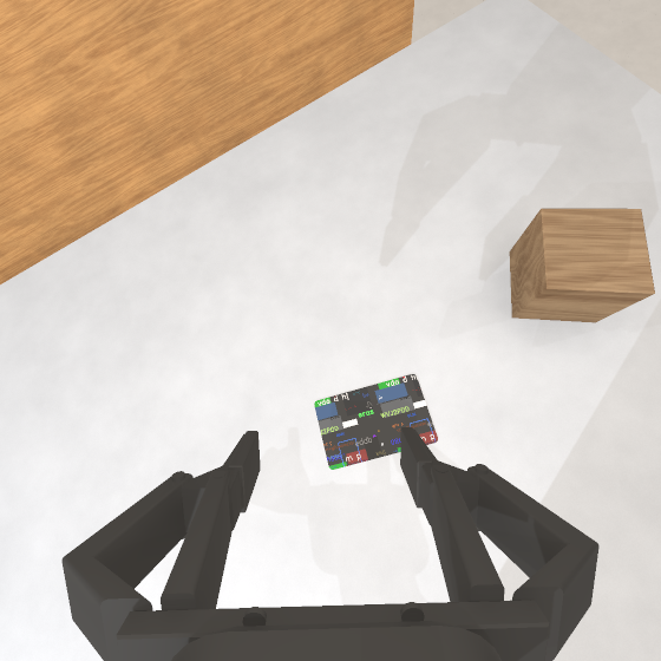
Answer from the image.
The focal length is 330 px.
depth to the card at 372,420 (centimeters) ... 26
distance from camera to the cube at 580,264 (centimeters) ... 21
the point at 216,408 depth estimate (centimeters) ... 28
